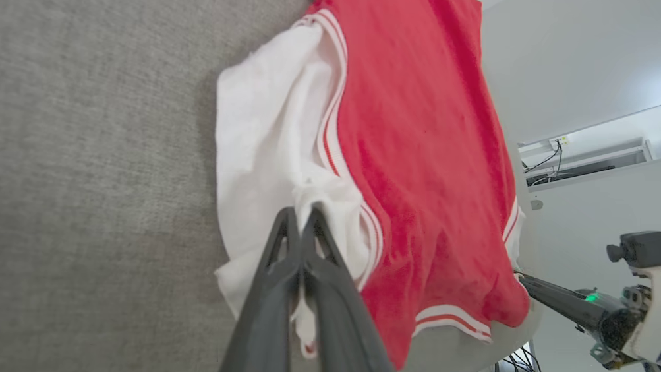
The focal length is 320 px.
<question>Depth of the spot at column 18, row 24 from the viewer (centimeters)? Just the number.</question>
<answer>7.8</answer>
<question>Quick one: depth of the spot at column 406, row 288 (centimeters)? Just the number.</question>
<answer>17.7</answer>
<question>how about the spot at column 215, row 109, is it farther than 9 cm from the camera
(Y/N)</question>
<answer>Y</answer>
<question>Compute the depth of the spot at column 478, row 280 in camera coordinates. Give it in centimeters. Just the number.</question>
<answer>26.1</answer>
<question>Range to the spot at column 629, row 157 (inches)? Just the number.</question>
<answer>62.9</answer>
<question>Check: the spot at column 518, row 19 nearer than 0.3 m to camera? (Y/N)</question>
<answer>N</answer>
